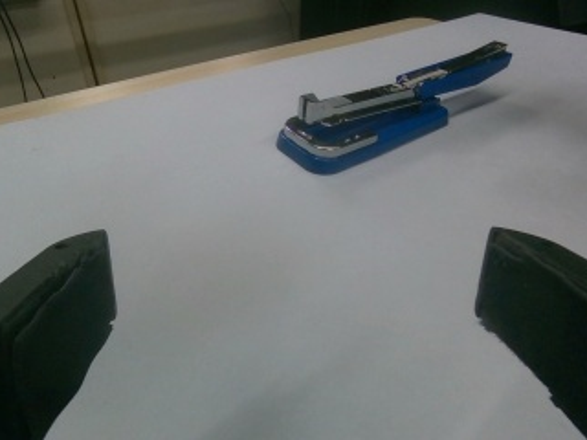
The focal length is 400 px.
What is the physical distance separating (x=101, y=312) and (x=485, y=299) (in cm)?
8.4

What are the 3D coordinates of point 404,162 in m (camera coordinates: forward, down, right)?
(0.275, -0.039, 0.073)

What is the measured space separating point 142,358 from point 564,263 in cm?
14.2

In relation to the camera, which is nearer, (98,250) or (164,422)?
(98,250)

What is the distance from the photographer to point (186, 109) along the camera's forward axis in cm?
32.9

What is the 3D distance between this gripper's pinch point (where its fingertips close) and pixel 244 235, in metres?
0.102

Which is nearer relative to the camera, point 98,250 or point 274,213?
point 98,250

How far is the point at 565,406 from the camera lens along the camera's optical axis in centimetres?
7.7

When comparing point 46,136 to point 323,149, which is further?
point 46,136

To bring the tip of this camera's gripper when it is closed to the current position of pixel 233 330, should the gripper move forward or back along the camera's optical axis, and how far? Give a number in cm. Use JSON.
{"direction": "forward", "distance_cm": 5.3}

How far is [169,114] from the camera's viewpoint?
0.320 meters

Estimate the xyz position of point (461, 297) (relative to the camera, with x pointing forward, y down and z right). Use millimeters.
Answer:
(188, 35, 75)

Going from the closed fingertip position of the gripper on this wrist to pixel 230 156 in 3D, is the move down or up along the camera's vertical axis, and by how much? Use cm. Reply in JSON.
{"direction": "up", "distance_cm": 5.1}

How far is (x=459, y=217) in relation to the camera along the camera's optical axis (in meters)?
0.233

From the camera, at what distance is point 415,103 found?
0.301 meters

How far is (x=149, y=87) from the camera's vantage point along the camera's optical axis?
420 mm

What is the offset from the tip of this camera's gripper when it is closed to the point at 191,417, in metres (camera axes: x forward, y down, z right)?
(0.025, 0.063, -0.035)

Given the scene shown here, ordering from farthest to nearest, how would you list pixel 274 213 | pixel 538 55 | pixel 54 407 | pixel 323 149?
pixel 538 55, pixel 323 149, pixel 274 213, pixel 54 407

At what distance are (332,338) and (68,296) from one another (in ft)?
0.394

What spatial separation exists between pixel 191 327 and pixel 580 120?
339mm

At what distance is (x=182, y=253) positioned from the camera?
20.0 cm

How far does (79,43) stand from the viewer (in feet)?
3.985

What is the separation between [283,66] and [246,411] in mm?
351

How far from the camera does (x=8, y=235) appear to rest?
0.203m

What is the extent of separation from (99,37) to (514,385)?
1.467 metres

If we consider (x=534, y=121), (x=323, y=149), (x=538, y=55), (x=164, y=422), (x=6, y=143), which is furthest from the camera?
(x=538, y=55)

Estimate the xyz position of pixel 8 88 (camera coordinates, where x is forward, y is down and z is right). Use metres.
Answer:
(1.118, -0.397, -0.862)
